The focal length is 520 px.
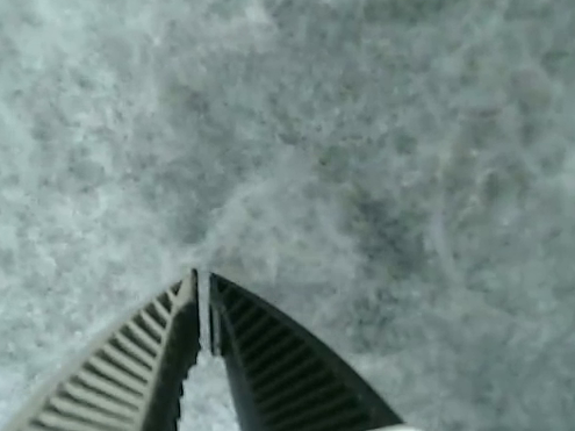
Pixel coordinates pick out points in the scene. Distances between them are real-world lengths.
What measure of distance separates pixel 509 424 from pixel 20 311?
5.20 inches

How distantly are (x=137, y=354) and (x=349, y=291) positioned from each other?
5.7cm

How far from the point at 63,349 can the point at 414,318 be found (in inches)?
3.74

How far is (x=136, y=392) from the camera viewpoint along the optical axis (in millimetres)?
92

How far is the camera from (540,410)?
13.6cm

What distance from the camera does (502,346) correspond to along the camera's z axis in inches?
5.25

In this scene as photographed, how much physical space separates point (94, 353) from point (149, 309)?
1.6cm

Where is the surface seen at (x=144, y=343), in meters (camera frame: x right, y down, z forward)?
(-0.028, 0.025, 0.102)

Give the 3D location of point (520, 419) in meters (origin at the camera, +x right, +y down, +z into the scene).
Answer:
(0.059, 0.052, 0.137)

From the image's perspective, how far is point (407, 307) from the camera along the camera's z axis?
13.3cm

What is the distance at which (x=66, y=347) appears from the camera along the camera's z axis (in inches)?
5.56

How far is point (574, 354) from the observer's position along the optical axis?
0.436 ft

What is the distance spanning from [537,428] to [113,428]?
10.8cm

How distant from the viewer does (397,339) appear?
0.14 meters

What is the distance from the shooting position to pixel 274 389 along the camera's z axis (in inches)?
3.83

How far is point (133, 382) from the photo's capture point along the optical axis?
0.09 meters

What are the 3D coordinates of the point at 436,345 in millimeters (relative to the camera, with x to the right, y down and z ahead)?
(37, 33, 134)
